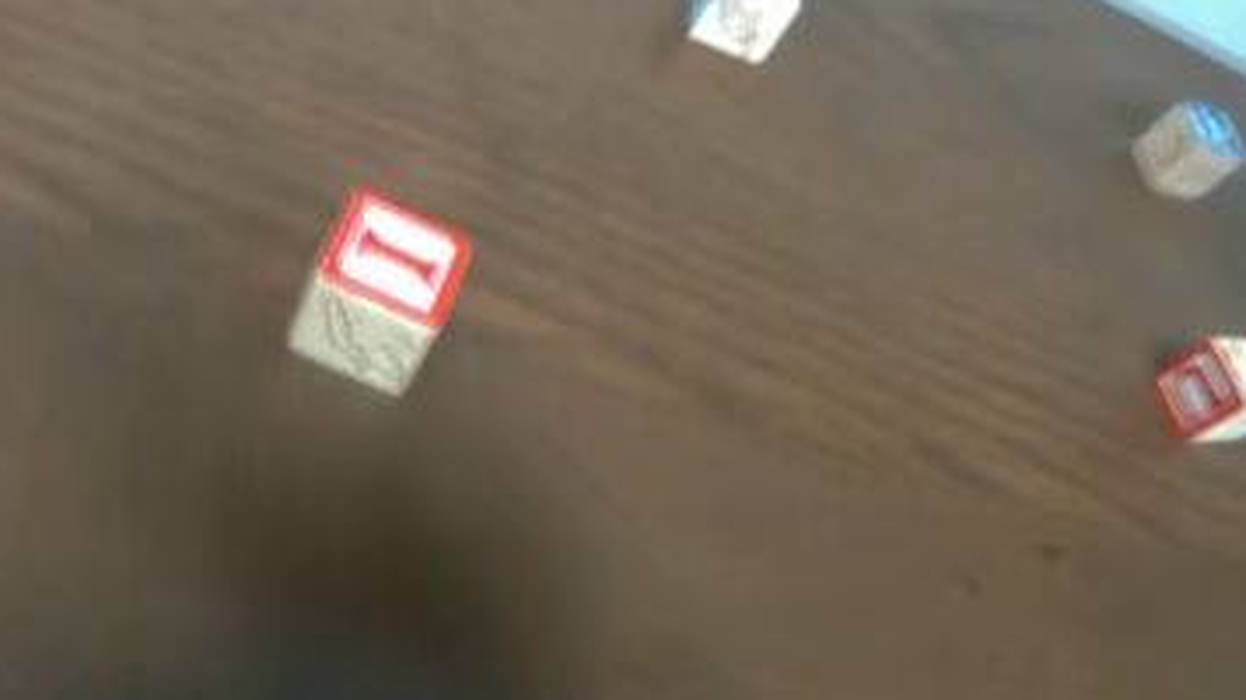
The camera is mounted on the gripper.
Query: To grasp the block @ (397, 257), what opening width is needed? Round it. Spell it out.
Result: Three centimetres.
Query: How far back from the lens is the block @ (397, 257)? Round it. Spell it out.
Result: Twenty-six centimetres.
